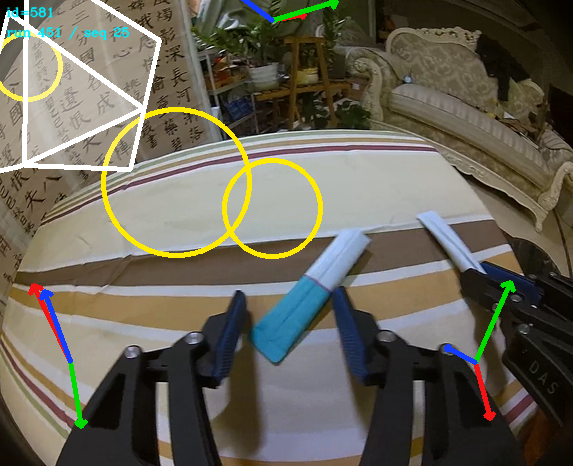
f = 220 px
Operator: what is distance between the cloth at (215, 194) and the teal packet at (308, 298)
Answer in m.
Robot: 0.132 metres
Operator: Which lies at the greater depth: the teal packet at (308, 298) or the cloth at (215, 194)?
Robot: the cloth
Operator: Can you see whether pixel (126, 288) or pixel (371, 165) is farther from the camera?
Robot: pixel (371, 165)
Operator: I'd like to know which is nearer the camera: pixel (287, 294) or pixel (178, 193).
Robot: pixel (287, 294)
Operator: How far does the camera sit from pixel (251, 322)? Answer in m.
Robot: 0.119 metres
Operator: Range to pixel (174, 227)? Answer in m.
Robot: 0.172 metres
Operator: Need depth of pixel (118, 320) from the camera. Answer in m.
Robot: 0.119 metres
